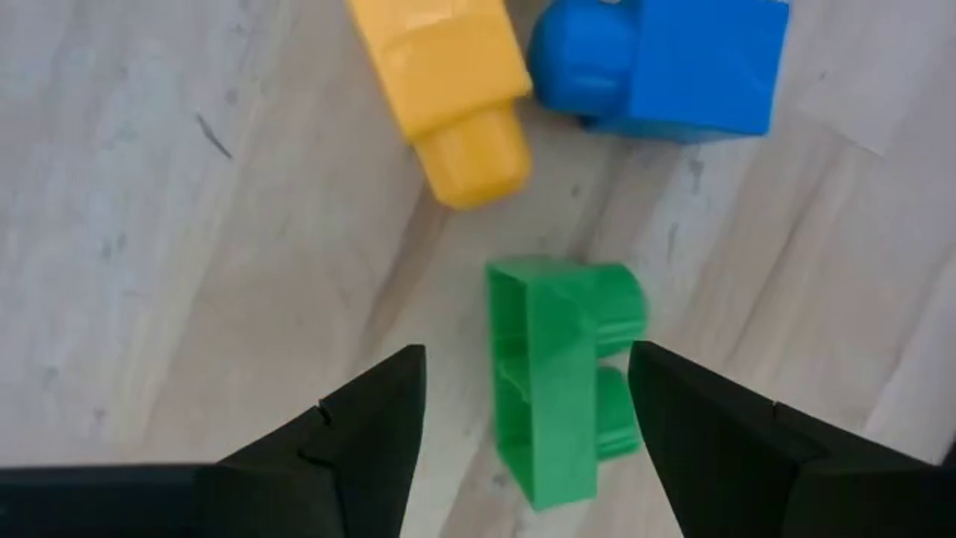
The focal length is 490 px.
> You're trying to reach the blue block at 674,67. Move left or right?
right
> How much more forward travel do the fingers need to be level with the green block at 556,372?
0.9 centimeters
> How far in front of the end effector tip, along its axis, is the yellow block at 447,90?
1.5 centimeters
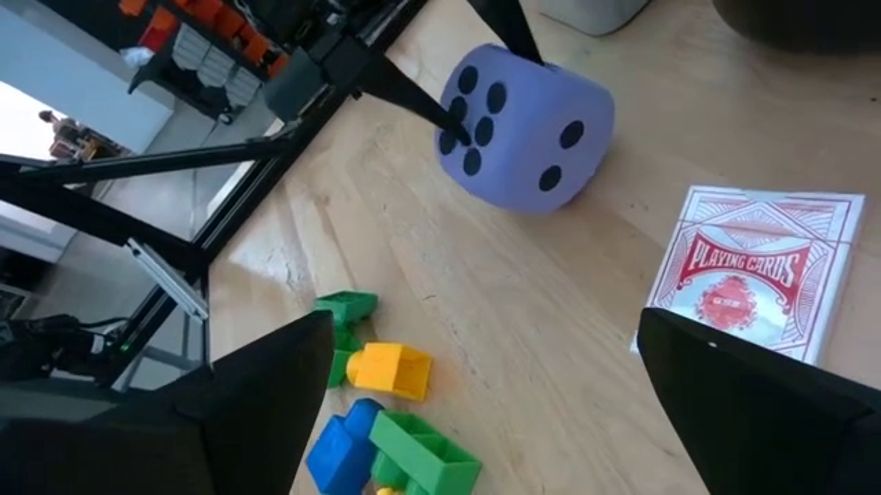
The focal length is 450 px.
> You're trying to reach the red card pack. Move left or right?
right
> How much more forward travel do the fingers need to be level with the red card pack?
8.0 centimeters
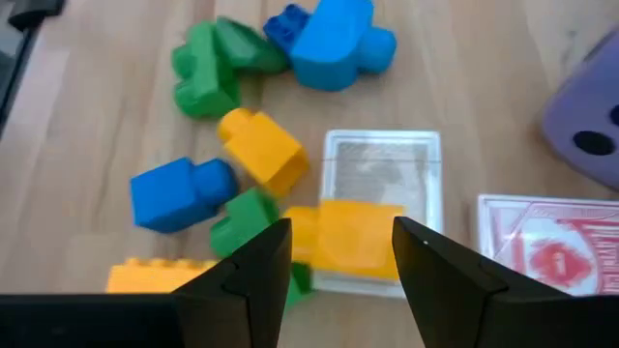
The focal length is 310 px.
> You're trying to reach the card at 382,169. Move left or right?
right
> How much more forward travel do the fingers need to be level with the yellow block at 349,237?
2.1 centimeters
